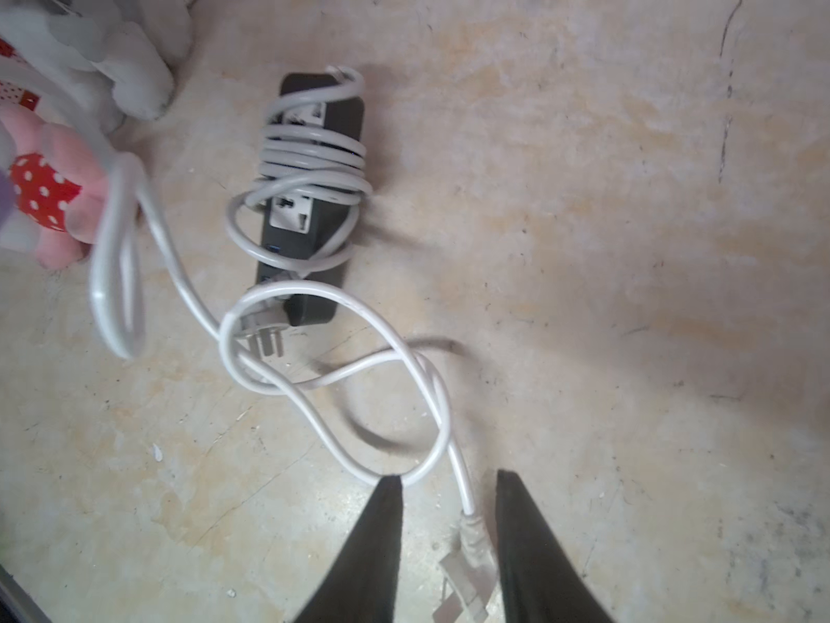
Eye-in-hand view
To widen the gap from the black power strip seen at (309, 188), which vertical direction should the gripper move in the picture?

down

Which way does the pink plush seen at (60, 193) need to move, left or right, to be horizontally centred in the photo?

right

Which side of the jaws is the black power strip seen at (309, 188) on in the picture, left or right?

left

